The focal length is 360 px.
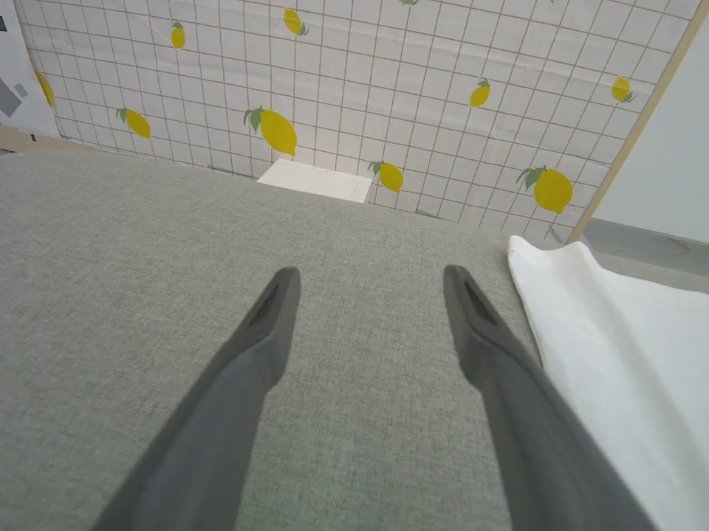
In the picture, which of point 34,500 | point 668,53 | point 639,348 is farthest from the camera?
point 668,53

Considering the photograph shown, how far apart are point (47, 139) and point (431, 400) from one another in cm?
120.1

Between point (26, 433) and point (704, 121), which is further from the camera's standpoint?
point (704, 121)

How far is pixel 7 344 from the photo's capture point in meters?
0.16

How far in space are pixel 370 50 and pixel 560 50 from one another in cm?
33.1

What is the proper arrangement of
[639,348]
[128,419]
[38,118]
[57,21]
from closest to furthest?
[128,419], [639,348], [57,21], [38,118]

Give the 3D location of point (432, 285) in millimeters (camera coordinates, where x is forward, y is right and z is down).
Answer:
(229, 49, 12)

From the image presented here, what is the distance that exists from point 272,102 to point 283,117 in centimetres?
3.7

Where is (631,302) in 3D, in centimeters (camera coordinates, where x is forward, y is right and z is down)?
(23.6, 18.2, 2.4)

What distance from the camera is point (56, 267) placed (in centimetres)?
20.2

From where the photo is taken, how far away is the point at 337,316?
0.649 feet

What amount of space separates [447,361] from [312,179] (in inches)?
25.89

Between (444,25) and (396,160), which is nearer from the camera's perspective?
(444,25)

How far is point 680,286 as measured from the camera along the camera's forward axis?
0.940 ft

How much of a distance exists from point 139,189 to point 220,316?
16.2cm

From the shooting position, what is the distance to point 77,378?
152 mm

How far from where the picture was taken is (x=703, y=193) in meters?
0.87

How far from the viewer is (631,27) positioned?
1.831 feet

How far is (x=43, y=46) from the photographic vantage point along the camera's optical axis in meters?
0.76

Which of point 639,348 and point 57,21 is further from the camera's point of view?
point 57,21

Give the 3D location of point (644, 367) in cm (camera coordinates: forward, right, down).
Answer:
(18.9, 15.3, 5.4)

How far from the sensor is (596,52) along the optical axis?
590 millimetres

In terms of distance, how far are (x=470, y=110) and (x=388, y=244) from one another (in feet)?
1.80
